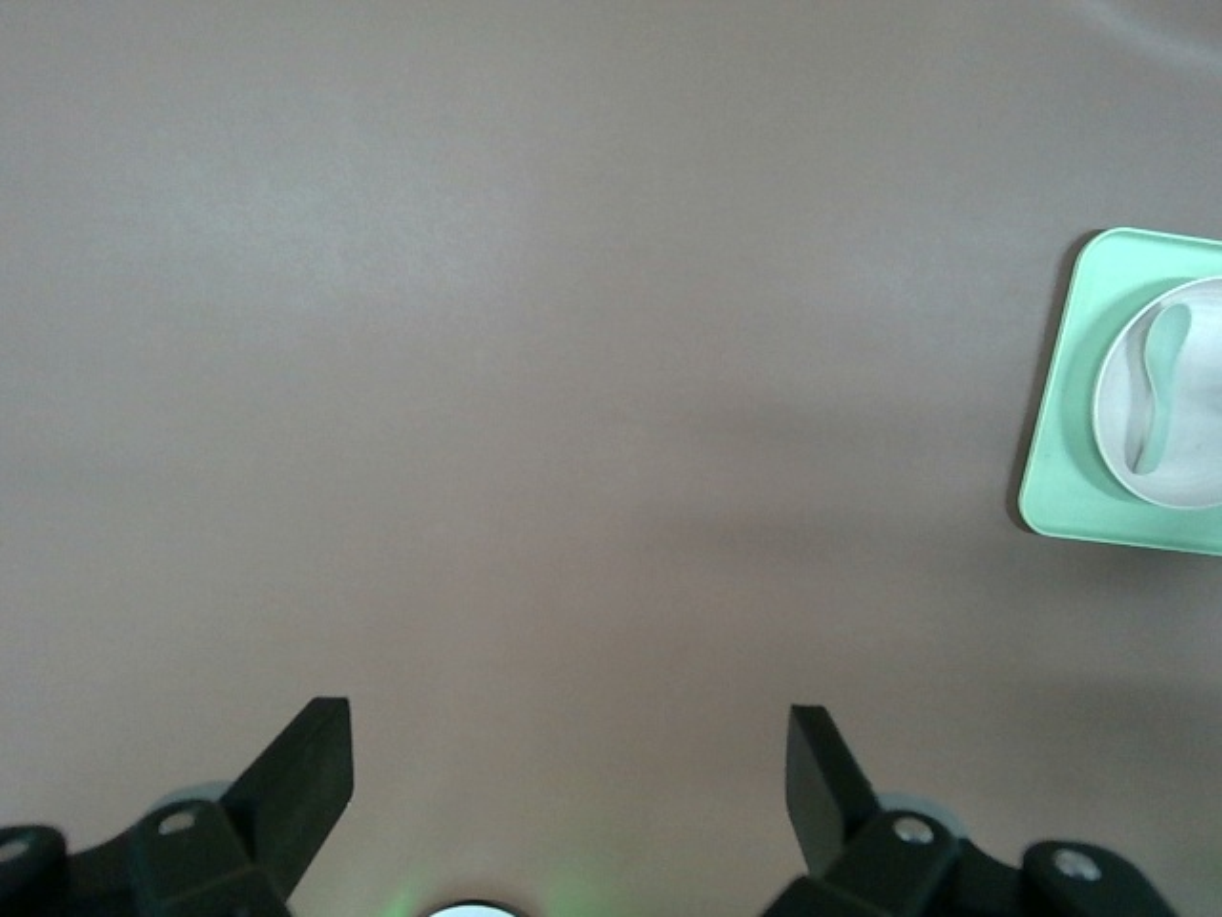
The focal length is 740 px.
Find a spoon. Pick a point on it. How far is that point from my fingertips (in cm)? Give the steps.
Where the fingertips would meet: pixel (570, 746), depth ≈ 16.4 cm
Spoon: pixel (1169, 329), depth ≈ 60.8 cm
Forward = object depth − fingertip depth = 60.8 − 16.4 = 44.4 cm
Right of the fingertips ≈ 46.9 cm
Down from the fingertips ≈ -17.6 cm
Total distance = √(forward² + right² + down²) = √(44.4² + 46.9² + (-17.6)²) = 66.9 cm
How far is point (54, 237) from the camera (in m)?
0.576
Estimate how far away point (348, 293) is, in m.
0.595
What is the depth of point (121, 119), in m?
0.562
